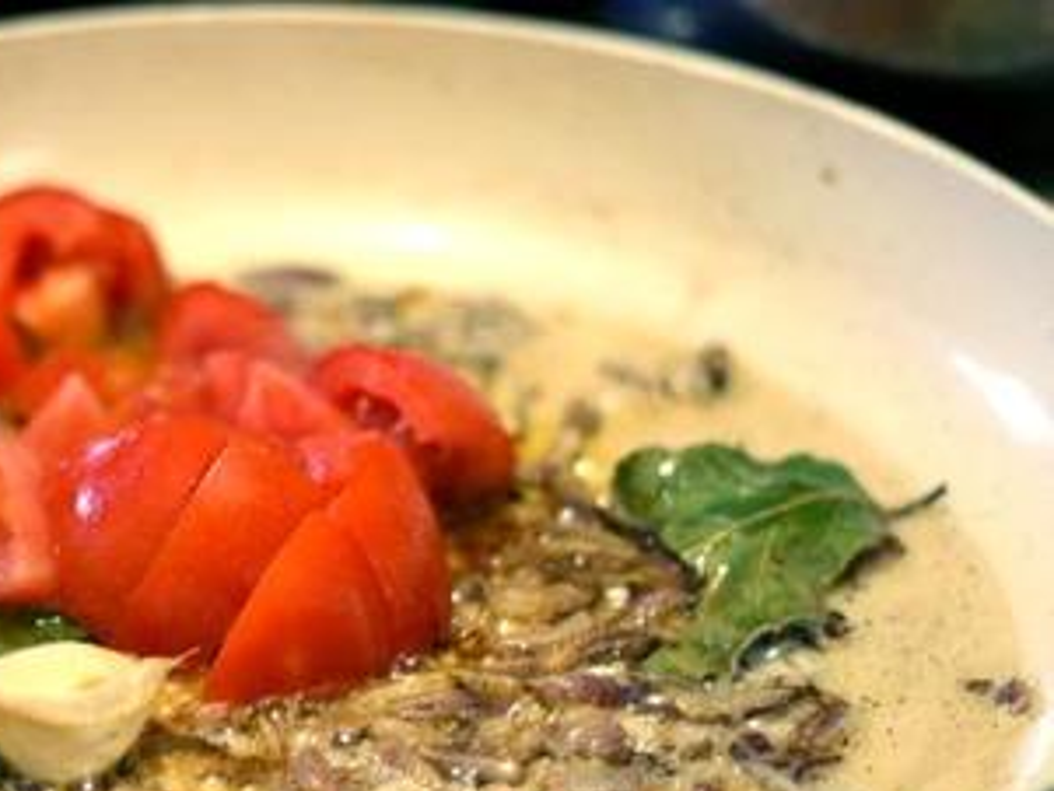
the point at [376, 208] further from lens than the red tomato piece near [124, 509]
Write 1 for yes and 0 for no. 1
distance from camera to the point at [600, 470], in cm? About 55.7 centimetres
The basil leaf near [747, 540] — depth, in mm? About 523 millimetres
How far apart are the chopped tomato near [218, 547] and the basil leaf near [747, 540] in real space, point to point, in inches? About 3.1 inches
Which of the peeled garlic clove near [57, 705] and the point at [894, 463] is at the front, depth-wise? The peeled garlic clove near [57, 705]
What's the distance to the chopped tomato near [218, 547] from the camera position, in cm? About 49.8 centimetres
